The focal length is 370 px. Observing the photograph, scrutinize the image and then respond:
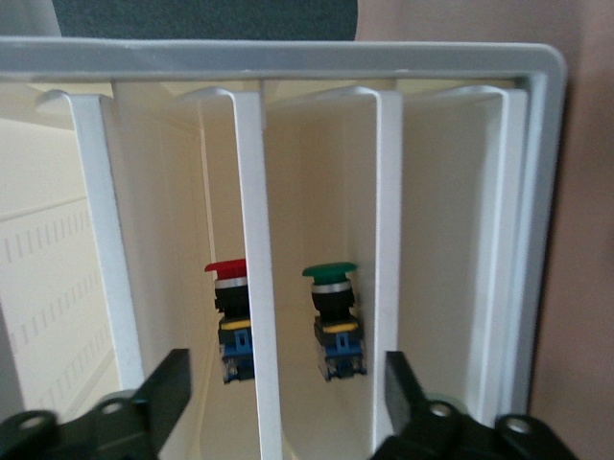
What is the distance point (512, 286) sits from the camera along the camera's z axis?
20.7 cm

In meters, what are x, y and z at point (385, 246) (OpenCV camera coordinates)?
(0.039, 0.007, 0.193)

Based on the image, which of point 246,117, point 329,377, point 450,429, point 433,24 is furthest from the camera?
point 433,24

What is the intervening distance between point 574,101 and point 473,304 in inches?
4.86

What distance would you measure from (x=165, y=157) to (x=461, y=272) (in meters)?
0.207

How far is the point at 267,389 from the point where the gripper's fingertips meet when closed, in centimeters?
3.2

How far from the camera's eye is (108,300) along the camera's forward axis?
0.170 m

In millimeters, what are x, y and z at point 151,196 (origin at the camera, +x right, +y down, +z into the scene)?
(-88, -21, 206)

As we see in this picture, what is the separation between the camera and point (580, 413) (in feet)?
0.603

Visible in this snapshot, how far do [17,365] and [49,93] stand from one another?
0.470 feet

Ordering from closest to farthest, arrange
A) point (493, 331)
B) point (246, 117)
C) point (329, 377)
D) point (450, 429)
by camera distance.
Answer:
point (450, 429) < point (246, 117) < point (493, 331) < point (329, 377)

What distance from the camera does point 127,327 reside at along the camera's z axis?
174 millimetres

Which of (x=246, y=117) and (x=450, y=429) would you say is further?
(x=246, y=117)

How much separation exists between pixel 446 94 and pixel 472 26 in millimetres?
110

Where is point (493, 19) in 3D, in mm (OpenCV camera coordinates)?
(117, -137, 234)

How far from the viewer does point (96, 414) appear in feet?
0.343

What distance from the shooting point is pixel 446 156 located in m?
0.222

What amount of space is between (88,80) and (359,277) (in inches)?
6.78

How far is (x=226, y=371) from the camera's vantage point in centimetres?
22.5

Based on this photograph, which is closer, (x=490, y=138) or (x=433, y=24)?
(x=490, y=138)

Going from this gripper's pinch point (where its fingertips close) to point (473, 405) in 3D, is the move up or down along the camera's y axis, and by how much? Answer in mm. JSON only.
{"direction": "down", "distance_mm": 47}

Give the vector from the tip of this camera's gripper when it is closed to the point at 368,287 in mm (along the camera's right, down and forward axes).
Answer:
(44, -31, 50)

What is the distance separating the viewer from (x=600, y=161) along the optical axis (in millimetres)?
168

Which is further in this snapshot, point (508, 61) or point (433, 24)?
point (433, 24)

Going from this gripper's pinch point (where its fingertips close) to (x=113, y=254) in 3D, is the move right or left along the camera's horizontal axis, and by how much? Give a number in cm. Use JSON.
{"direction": "left", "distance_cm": 7.8}

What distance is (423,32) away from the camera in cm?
32.7

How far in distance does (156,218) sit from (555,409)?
0.246m
